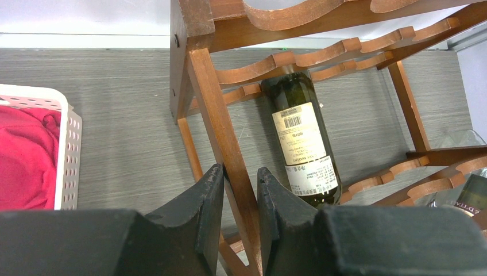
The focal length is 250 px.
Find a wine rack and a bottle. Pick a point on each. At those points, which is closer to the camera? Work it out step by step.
Wine rack: pixel (215, 25), depth: about 13.7 cm
Bottle: pixel (288, 89), depth: about 34.0 cm
Compare the depths: 13.7 < 34.0
Answer: wine rack
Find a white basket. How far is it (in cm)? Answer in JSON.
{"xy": [20, 97], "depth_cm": 25.7}
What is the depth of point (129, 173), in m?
0.348
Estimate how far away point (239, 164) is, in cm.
13.8
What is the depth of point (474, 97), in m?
0.574
